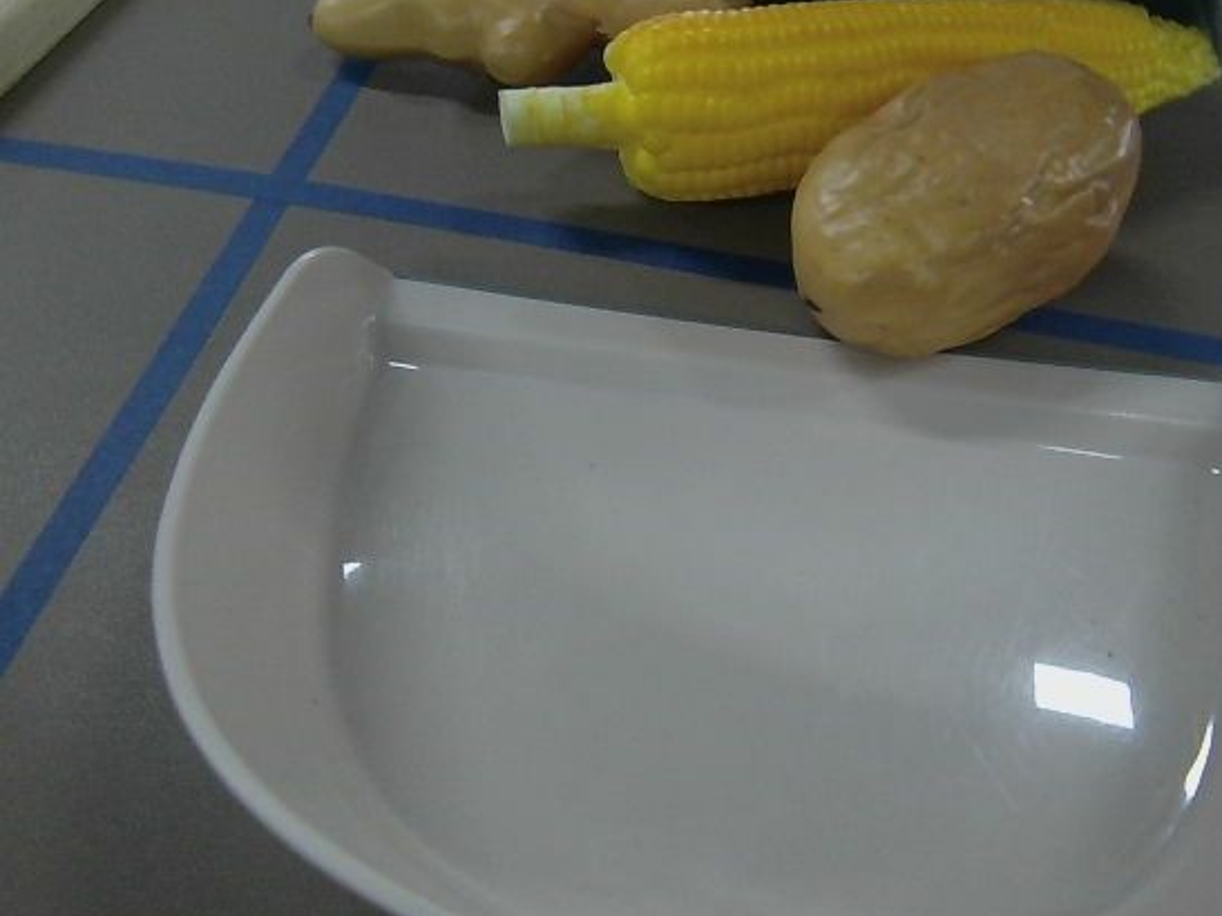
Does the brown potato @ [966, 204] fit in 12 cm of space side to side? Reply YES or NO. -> YES
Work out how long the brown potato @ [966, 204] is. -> 8.8 cm
